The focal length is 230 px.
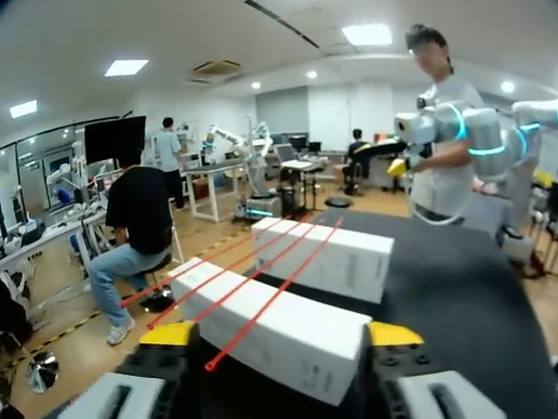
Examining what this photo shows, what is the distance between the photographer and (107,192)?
153.4cm

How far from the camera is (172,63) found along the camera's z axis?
9.577 feet

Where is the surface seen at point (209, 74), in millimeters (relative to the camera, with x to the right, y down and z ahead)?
(-1369, -2688, 3812)

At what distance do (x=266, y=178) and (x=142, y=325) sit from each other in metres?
4.79

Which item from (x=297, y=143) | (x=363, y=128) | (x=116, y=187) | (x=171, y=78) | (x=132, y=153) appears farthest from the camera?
(x=297, y=143)

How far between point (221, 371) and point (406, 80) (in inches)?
211.02

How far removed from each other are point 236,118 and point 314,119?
6.461 feet

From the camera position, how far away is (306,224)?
0.47 metres

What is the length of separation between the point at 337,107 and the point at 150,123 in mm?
4115

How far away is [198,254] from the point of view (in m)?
2.27

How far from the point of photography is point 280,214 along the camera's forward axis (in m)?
2.95

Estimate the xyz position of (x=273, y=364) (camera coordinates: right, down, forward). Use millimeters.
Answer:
(-8, 178, 222)

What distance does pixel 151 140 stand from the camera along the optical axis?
3.90 meters

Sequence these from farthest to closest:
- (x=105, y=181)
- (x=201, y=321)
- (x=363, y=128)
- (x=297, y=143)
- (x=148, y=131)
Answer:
1. (x=297, y=143)
2. (x=363, y=128)
3. (x=148, y=131)
4. (x=105, y=181)
5. (x=201, y=321)

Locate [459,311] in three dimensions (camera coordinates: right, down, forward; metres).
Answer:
(0.341, 0.184, 0.301)

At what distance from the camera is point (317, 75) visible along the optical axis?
415.3cm

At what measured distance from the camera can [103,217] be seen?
4.082ft

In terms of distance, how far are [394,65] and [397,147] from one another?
4.00 meters

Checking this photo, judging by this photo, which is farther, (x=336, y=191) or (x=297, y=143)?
(x=297, y=143)

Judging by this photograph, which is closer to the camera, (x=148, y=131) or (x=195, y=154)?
(x=148, y=131)

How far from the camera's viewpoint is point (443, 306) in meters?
0.32

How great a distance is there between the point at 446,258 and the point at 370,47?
3749 millimetres

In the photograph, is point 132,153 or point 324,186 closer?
point 132,153
